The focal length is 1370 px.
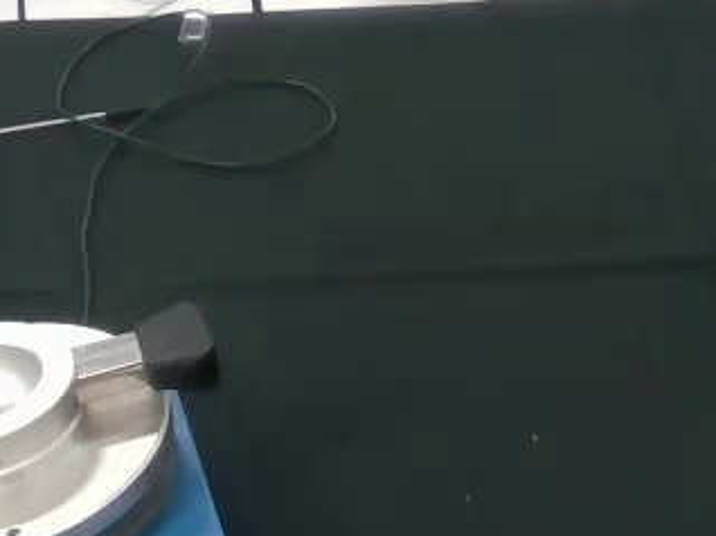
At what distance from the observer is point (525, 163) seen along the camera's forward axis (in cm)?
88.3

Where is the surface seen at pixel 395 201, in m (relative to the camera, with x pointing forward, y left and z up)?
(0.860, -0.023, 0.042)

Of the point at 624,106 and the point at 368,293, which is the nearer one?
the point at 368,293

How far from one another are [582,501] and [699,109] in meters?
0.37

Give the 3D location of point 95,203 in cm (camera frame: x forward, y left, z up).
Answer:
(88.4, 16.2, 4.0)

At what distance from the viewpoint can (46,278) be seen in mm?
827

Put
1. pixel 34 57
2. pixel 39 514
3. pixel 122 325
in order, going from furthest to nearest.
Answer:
pixel 34 57 > pixel 122 325 > pixel 39 514

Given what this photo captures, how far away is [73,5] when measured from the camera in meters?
2.65

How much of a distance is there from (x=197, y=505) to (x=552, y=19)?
1.865ft

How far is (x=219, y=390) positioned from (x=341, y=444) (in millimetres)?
80

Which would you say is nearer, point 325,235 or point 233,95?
point 325,235

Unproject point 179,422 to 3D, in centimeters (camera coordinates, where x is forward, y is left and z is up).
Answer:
(64.1, 8.2, -7.1)

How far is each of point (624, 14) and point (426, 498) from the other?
507mm

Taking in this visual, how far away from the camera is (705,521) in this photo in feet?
2.08

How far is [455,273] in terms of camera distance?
79.8cm

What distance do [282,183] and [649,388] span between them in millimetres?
292

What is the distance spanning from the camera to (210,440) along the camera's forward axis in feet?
2.32

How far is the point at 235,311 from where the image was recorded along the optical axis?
788 mm

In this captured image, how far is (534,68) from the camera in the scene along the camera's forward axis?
97.7cm

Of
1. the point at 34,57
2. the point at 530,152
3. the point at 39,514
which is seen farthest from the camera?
the point at 34,57

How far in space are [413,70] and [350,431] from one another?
364mm

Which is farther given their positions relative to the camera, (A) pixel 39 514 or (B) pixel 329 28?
(B) pixel 329 28

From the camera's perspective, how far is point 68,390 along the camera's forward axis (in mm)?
575
